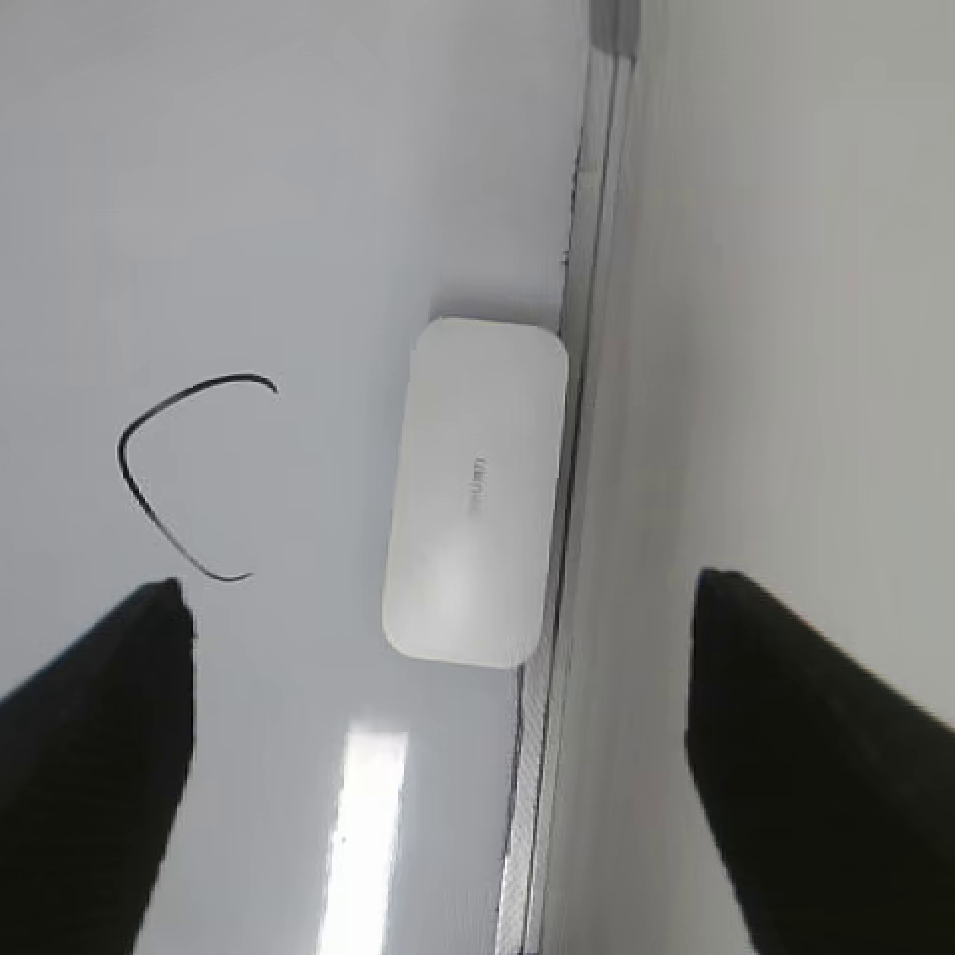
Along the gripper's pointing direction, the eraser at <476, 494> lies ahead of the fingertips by 25.2 cm.
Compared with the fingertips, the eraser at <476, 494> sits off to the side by 2.1 cm to the right.
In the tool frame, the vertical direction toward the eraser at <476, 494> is down.
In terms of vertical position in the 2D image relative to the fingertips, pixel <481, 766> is further down.
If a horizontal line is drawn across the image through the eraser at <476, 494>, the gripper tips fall below it.
